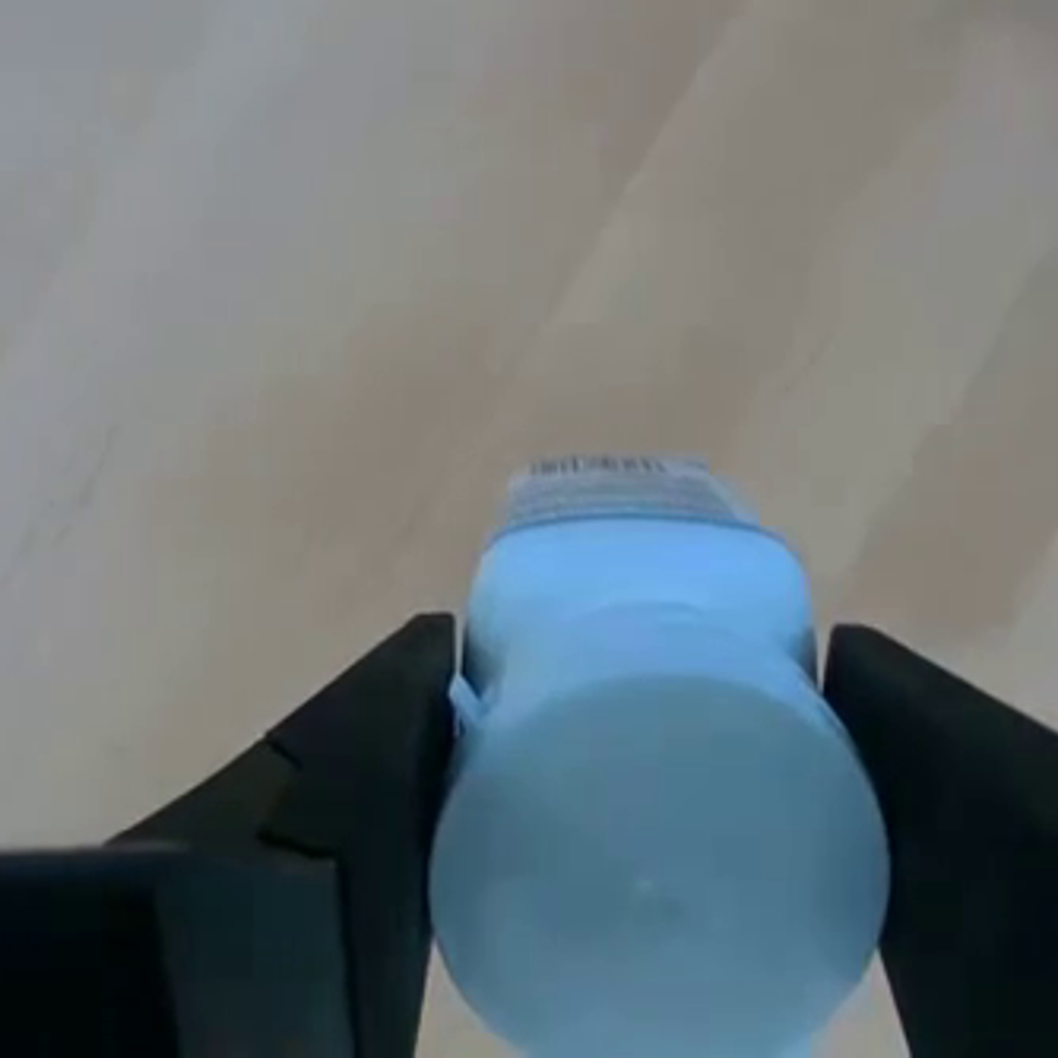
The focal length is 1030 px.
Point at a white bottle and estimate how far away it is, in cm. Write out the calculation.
Location: (660, 853)
Opposite edges: (457, 757), (853, 757)
Size in pixels = 853 − 457 = 396 px
Real size ≈ 3.1 cm
Distance = focal length × real size ÷ size in pixels = 1030 × 3.1 ÷ 396 = 8.1 cm
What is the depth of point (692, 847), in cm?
8.0
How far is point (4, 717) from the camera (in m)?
0.220
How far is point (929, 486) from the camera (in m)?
0.251
